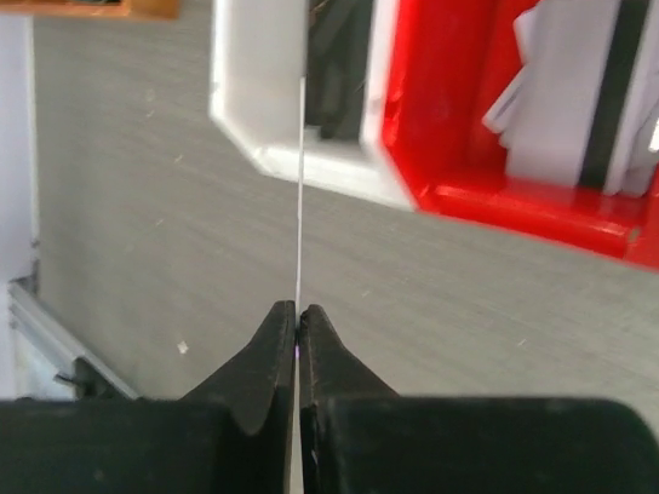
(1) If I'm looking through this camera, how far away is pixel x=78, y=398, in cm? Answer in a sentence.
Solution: From the lens, pixel x=78, y=398 is about 65.4 cm away.
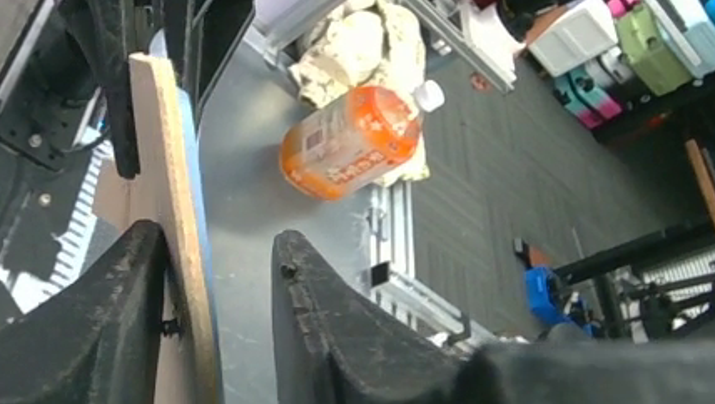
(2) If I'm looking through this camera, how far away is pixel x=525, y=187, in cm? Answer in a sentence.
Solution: From the lens, pixel x=525, y=187 is about 388.8 cm away.
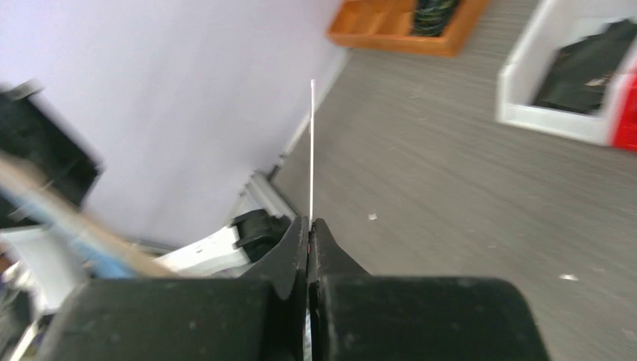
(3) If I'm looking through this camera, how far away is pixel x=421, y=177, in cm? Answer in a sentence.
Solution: From the lens, pixel x=421, y=177 is about 50.8 cm away.
